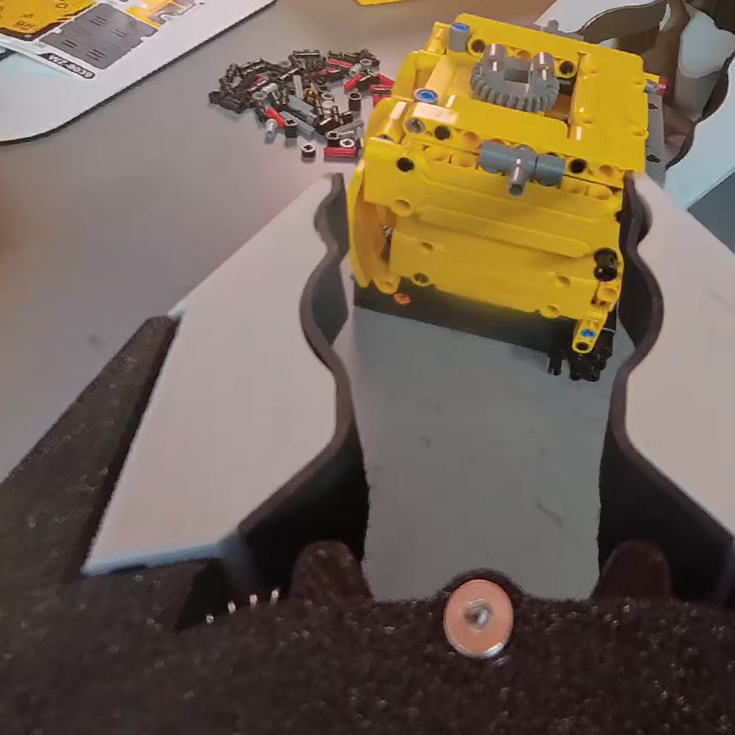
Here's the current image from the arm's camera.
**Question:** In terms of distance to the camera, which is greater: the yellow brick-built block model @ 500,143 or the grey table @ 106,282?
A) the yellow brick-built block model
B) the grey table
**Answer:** B)

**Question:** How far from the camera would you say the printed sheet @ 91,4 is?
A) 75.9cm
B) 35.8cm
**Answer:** B)

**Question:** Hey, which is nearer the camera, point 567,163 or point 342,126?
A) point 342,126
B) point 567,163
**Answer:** B)

